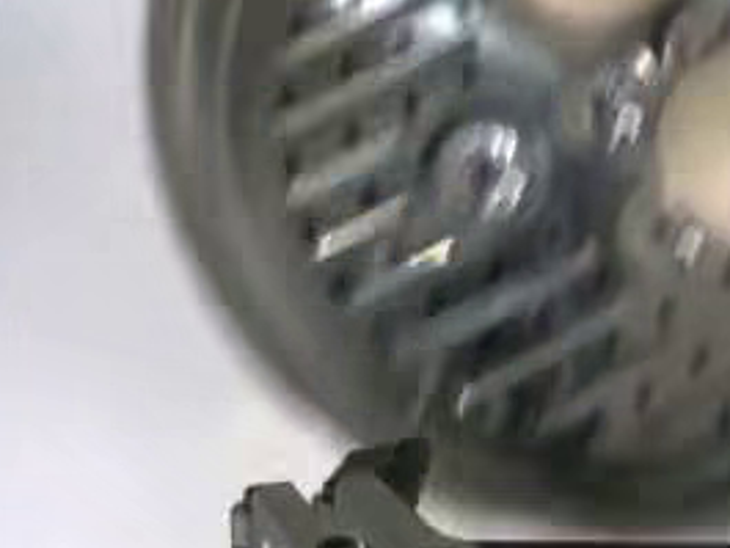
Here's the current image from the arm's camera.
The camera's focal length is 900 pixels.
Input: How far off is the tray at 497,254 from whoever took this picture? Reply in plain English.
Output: Depth: 34.1 centimeters.
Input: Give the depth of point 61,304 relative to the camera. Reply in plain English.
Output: Roughly 50.4 centimeters.
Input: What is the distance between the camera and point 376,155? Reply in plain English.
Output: Point 376,155 sits about 34.7 centimeters away.
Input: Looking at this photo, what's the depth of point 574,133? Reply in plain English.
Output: Point 574,133 sits about 34.0 centimeters away.
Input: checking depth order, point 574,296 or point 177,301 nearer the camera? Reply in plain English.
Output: Point 574,296 is in front.
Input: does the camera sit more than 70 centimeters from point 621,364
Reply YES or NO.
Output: NO.
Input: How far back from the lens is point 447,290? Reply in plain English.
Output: Estimated at 34.2 centimeters.
